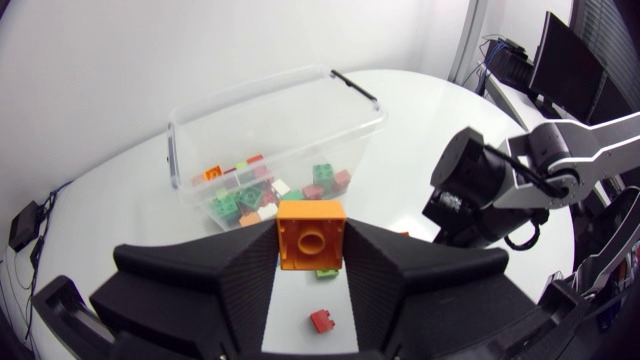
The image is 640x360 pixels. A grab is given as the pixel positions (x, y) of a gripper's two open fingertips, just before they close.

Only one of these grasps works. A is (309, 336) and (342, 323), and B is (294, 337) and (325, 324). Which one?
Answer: A

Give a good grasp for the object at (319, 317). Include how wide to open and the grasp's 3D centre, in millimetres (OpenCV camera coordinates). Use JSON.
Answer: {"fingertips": [[306, 327], [337, 314]], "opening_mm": 47, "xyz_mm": [16, 217, 255]}

